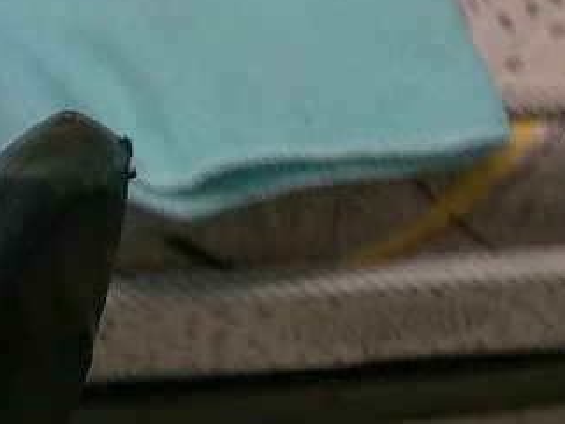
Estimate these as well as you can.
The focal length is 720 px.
Find the distance between point (7, 296) and point (400, 109).
(A) 194 mm
(B) 94 mm
Answer: A
Is point (400, 109) in front of point (127, 319), as seen from the camera?
(A) Yes
(B) No
Answer: A
Distance of point (430, 99) from the lens?
(A) 246 mm
(B) 118 mm
(C) 171 mm
Answer: A
More than 670 mm between the camera and point (182, 310)?
(A) No
(B) Yes
Answer: A
which one is more distant point (546, 53) or point (7, 296)
(A) point (7, 296)
(B) point (546, 53)
Answer: B
